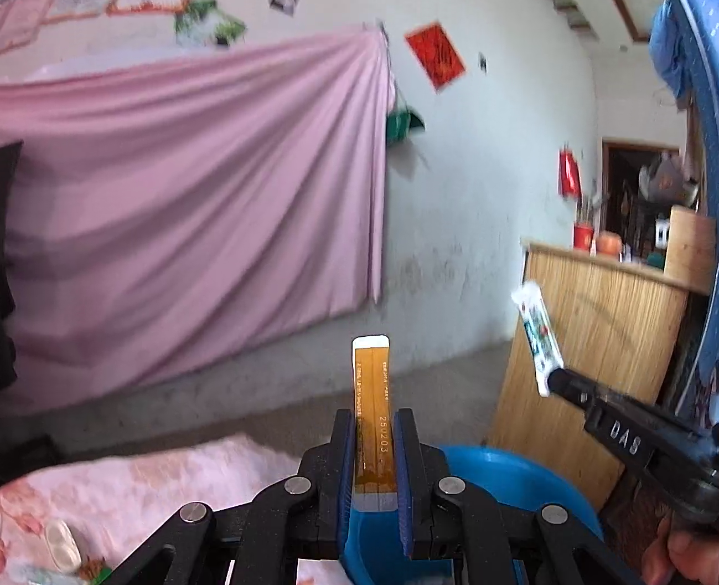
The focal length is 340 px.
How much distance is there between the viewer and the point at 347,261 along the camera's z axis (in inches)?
47.15

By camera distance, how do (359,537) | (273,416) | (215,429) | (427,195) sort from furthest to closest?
(427,195), (273,416), (215,429), (359,537)

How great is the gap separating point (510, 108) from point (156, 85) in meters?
1.894

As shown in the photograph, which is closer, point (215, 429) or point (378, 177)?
point (215, 429)

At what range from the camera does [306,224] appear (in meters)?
1.078

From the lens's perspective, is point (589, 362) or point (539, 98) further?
point (539, 98)

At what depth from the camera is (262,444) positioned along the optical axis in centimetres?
101.0

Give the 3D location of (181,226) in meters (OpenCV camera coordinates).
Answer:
(-0.504, -0.198, 0.866)

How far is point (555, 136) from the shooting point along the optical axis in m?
2.183

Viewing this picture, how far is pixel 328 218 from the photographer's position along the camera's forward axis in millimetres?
1127

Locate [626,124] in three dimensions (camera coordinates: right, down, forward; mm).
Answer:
(2899, -2000, 2562)

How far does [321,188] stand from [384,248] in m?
0.415

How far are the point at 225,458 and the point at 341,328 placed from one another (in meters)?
1.055

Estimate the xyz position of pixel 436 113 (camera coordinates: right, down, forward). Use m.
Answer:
(0.348, -0.842, 1.408)

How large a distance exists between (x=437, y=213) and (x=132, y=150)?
1270 mm

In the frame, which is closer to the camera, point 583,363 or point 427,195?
point 583,363

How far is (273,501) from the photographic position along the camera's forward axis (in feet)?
0.209

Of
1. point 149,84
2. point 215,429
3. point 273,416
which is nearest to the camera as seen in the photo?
point 149,84

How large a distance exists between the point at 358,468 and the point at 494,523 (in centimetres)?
5.7

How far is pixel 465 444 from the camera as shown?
3.509 ft

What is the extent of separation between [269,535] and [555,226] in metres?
2.908

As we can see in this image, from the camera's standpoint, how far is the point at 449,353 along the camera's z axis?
1815 mm

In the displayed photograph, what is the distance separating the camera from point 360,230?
3.937 ft
